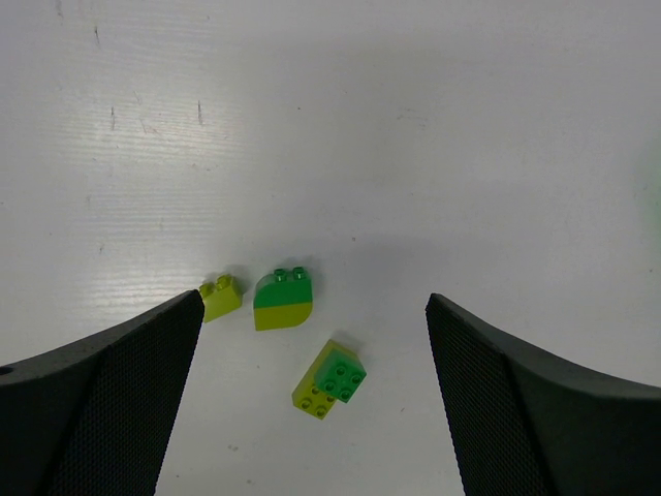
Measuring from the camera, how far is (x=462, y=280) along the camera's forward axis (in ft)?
1.243

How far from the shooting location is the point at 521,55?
34.7 cm

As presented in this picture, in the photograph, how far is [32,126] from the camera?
0.973ft

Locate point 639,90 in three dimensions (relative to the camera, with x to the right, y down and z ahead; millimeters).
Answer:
(289, -149, 372)

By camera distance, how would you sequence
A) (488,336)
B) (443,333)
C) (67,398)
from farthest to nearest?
(443,333)
(488,336)
(67,398)

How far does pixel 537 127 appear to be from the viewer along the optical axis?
362mm

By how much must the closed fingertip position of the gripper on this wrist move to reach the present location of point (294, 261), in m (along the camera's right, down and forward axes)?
(-0.024, -0.008, 0.200)

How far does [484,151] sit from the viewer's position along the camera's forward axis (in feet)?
1.174

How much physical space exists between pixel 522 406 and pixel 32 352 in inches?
14.99

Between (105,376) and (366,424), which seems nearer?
(105,376)

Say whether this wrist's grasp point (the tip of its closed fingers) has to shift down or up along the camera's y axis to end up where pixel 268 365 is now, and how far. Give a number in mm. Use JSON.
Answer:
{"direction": "down", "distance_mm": 85}

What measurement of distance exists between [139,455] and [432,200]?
30.8 centimetres

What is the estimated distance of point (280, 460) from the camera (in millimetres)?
385

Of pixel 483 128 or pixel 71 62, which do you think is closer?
pixel 71 62

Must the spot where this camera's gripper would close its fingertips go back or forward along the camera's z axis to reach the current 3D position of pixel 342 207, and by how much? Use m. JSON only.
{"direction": "forward", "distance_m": 0.197}

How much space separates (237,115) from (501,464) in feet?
0.982

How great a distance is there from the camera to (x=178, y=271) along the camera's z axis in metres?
0.334

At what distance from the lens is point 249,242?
1.114 ft

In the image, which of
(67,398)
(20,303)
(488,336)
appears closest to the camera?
(67,398)

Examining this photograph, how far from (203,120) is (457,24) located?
222 millimetres

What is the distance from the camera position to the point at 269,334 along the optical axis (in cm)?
35.8

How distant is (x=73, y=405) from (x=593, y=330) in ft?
1.545

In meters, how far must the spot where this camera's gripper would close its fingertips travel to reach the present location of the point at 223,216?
0.205

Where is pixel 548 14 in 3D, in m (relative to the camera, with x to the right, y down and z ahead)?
(0.189, -0.203, 0.344)

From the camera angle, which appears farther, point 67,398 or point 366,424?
point 366,424

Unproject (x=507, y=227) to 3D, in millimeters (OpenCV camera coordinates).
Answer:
(167, -21, 376)

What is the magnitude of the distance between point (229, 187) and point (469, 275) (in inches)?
9.09
